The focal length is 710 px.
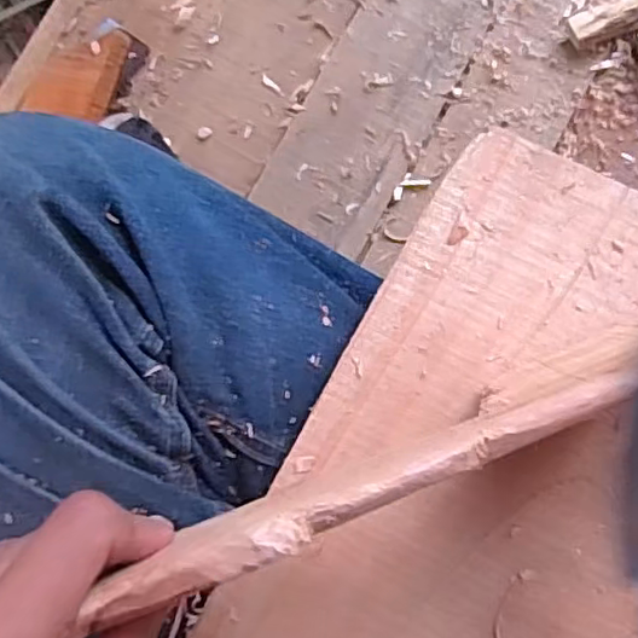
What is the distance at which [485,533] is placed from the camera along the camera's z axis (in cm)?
30.9

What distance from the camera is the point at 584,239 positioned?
1.089 ft

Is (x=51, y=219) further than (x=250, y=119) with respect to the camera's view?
No

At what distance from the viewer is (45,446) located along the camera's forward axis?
1.008 ft

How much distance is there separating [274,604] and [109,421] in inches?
4.03

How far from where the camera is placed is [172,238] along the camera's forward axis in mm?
318

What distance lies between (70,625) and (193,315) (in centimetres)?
13.1

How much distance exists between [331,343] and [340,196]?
0.626ft

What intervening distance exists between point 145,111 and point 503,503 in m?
0.382

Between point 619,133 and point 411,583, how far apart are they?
35.5cm

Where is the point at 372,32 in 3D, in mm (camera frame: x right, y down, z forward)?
(41, -210, 511)

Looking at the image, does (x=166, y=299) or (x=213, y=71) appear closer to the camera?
(x=166, y=299)

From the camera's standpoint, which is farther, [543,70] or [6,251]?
[543,70]

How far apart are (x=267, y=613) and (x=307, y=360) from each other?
108mm

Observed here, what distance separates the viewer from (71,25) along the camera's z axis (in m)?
0.538

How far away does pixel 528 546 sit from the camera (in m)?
0.306

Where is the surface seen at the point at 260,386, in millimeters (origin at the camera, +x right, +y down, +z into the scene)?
(-23, 29, 328)

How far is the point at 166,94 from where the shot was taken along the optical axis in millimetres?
534

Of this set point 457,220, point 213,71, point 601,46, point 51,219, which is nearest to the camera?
point 51,219

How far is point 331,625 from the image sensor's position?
0.310m

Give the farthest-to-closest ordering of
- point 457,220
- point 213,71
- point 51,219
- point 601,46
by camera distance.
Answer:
1. point 213,71
2. point 601,46
3. point 457,220
4. point 51,219

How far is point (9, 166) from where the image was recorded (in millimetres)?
294

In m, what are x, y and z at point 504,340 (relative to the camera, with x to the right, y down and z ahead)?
(0.088, 0.010, 0.326)
